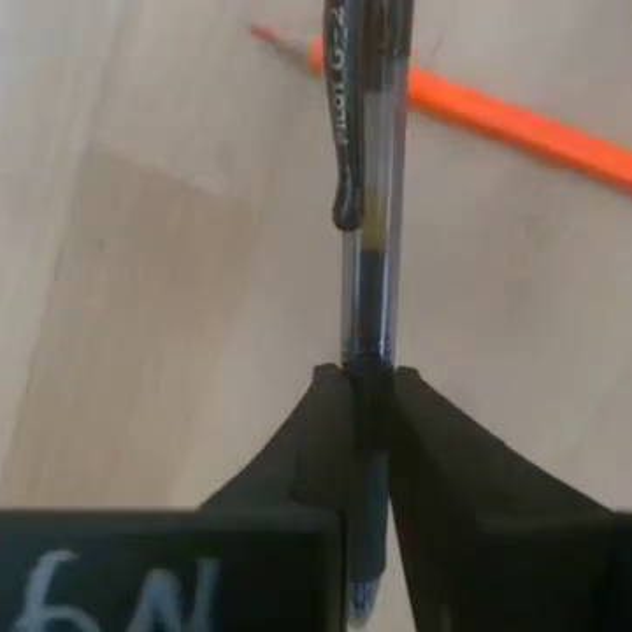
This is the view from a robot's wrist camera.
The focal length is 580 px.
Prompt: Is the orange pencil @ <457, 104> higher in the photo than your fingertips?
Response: yes

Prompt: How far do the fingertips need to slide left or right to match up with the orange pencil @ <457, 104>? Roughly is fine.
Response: right: 1 inch

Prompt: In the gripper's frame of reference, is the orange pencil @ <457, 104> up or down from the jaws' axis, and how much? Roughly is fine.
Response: up: 2 inches

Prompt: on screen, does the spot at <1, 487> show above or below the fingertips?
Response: below

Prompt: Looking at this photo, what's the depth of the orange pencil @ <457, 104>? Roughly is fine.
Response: about 5 inches

